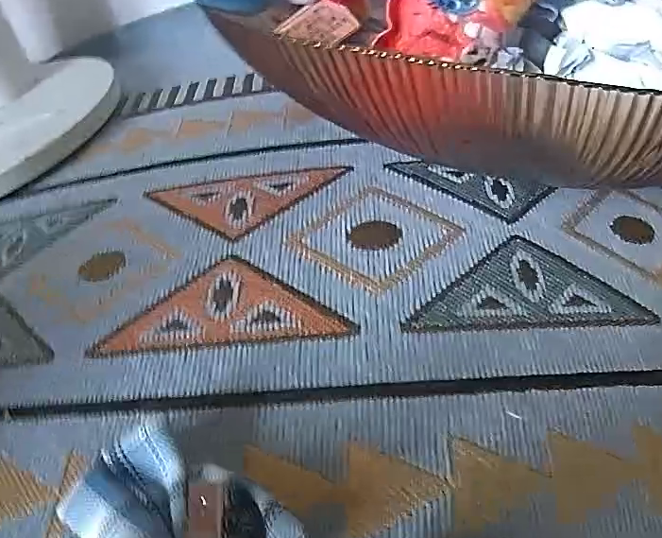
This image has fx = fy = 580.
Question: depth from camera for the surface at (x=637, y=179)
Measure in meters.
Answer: 0.170 m

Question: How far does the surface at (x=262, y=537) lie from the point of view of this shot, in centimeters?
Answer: 11.8 cm

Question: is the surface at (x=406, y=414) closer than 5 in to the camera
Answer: no

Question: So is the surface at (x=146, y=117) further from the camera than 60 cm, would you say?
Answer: no

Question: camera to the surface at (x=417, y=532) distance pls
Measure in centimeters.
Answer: 12.8 cm

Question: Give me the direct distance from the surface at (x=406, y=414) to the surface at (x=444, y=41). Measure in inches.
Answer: 5.2 in

